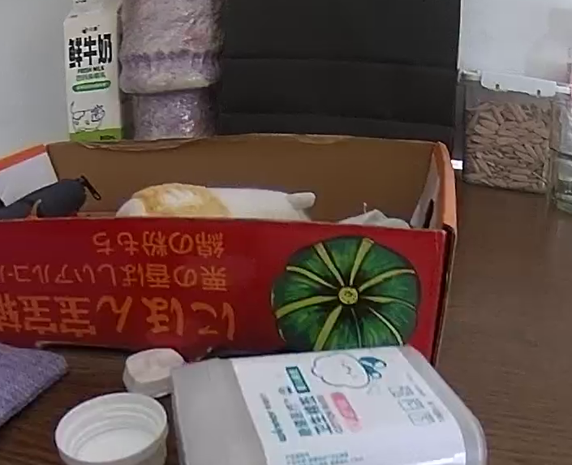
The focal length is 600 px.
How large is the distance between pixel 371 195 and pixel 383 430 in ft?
1.03

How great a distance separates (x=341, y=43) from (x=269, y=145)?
0.743ft

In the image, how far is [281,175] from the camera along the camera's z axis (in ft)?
1.52

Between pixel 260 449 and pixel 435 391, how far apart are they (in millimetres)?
59

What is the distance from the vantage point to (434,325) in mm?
233

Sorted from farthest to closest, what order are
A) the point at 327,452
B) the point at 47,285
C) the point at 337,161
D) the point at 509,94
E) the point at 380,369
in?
1. the point at 509,94
2. the point at 337,161
3. the point at 47,285
4. the point at 380,369
5. the point at 327,452

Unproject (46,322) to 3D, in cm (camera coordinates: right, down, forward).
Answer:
(-11.5, 3.7, 27.2)

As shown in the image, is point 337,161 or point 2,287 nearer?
point 2,287

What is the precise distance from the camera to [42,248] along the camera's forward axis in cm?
25.7

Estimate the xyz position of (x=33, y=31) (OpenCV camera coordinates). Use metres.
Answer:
(-0.380, -0.329, 0.835)

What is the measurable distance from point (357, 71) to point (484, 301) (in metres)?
0.36

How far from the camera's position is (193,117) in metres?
0.72

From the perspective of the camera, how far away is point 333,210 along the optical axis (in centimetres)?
46.1

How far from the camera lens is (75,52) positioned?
72.0cm

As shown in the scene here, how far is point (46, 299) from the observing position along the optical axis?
26.7 centimetres

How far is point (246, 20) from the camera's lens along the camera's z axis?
0.65 meters

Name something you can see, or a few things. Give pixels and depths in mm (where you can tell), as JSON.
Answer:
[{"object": "clear plastic tub", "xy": [329, 457]}, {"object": "white cap", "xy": [113, 441], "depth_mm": 192}]

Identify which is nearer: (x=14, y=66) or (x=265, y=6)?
(x=265, y=6)
